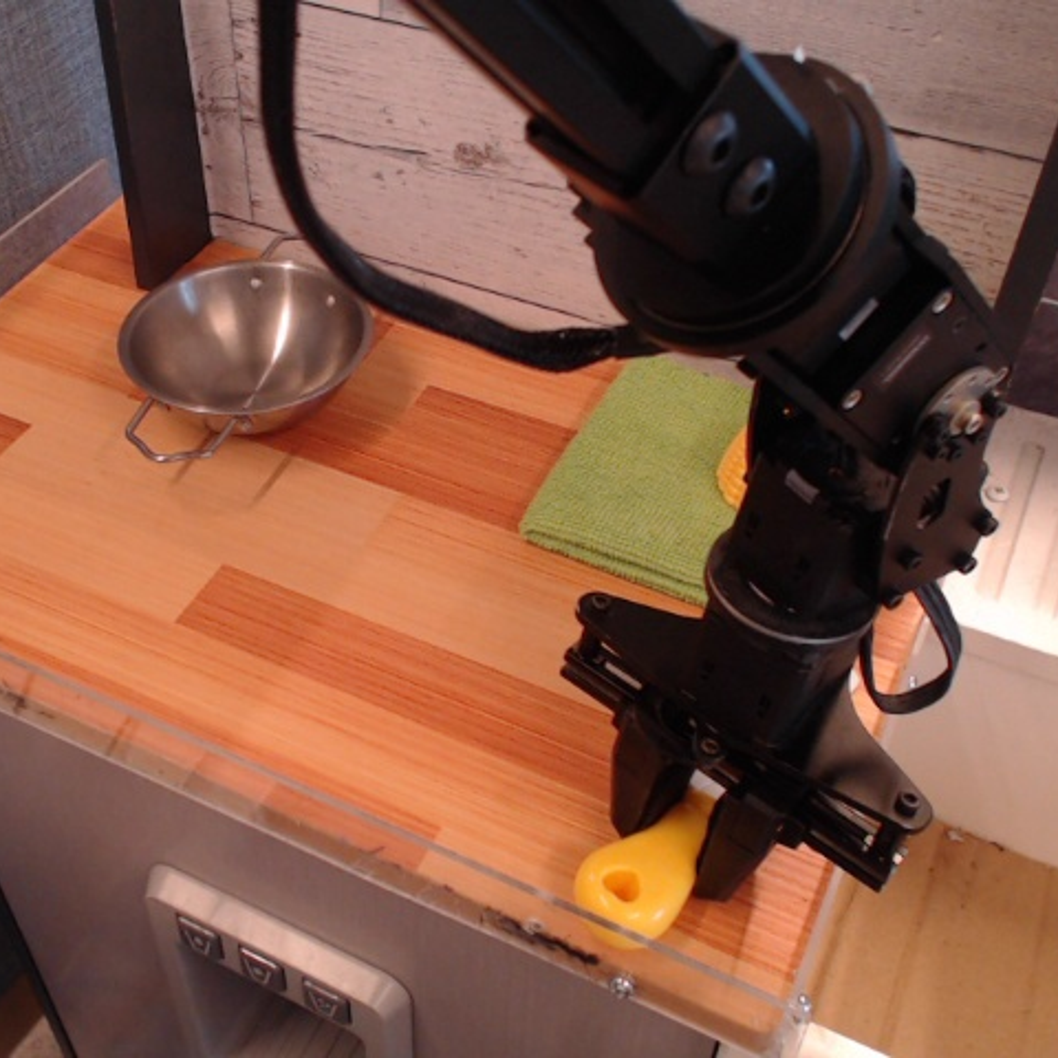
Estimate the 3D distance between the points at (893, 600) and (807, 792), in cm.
6.7
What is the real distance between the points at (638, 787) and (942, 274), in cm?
18.3
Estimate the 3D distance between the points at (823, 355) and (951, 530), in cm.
7.4
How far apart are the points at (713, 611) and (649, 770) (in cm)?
6.1
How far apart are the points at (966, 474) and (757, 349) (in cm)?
8.9
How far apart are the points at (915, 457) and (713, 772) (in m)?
0.13
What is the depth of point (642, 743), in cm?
35.7
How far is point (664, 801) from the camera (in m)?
0.39
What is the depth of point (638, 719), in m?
0.36
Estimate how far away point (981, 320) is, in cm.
24.5
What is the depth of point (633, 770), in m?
0.36
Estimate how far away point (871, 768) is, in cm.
33.2
